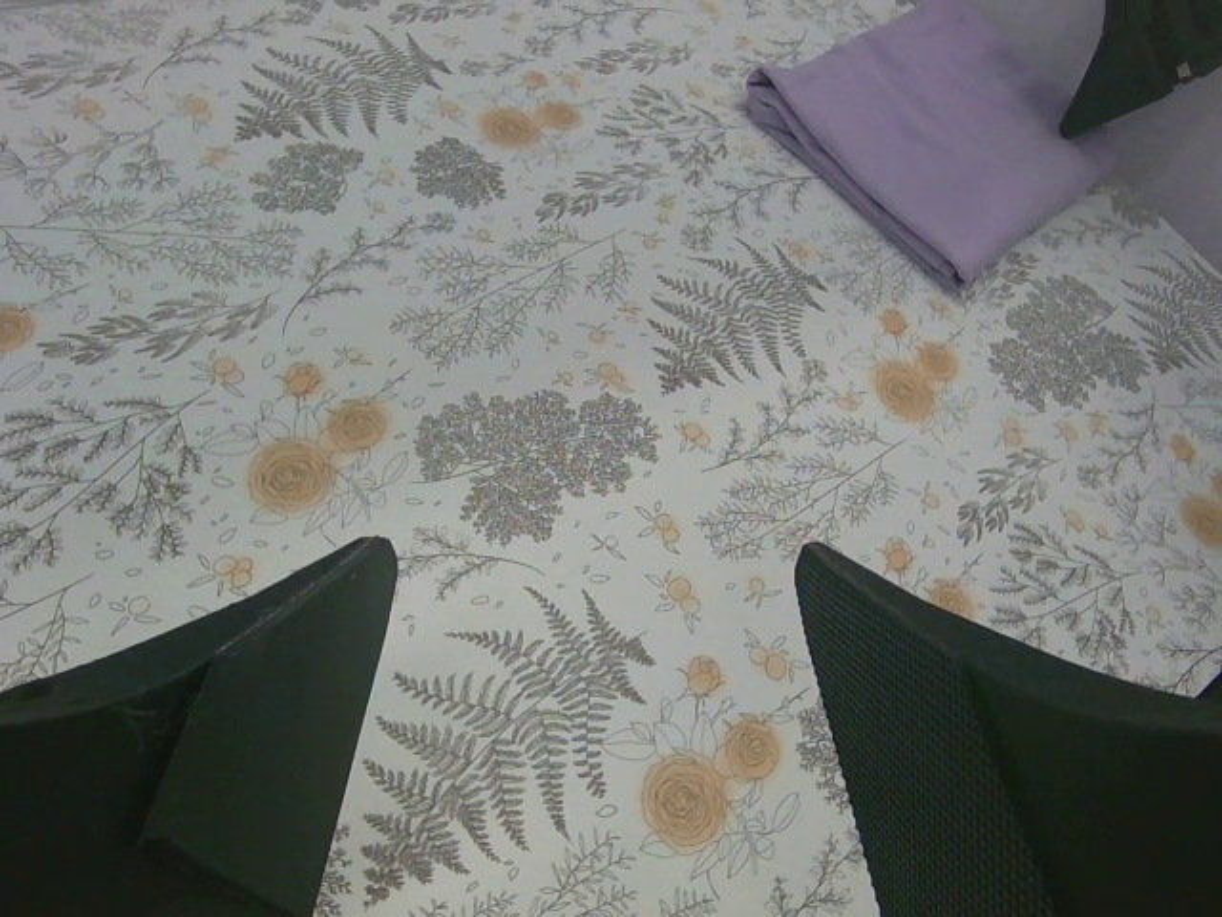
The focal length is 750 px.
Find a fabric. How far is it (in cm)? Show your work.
Location: (923, 119)
Edges: (844, 45), (1034, 231)
Span in the image = √((1034 − 844)² + (231 − 45)²) = 266 px
Physical span ≈ 21.7 cm
Distance from the camera = focal length × physical span / span in the image = 750 × 21.7 / 266 = 61.2 cm
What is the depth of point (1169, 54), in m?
0.530
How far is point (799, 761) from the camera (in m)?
0.352
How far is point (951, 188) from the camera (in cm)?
54.0
